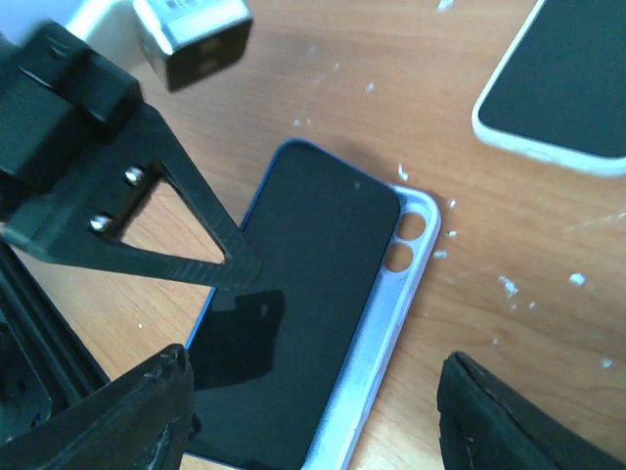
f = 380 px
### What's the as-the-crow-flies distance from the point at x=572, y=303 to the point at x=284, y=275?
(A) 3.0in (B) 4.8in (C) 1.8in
(B) 4.8in

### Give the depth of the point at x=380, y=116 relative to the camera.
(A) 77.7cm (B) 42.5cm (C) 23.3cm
(C) 23.3cm

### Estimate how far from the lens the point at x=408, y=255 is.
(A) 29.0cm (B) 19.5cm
(B) 19.5cm

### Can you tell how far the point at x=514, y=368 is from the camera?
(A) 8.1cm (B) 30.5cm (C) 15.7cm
(C) 15.7cm

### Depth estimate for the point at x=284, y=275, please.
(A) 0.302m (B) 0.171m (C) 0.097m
(B) 0.171m

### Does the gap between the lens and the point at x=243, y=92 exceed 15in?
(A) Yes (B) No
(B) No

